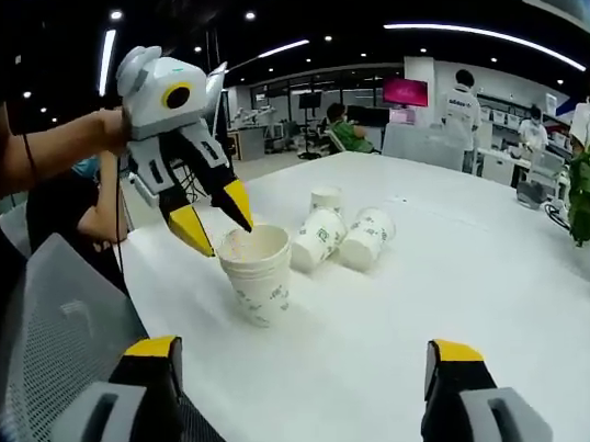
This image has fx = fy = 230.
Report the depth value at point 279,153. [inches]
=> Maybe 208.3 in.
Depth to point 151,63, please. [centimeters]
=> The depth is 13.4 cm.
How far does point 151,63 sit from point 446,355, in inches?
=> ~10.9 in
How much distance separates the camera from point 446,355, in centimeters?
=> Approximately 7.0 cm.
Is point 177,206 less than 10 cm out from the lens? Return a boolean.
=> false
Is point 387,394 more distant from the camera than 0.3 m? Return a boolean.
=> false
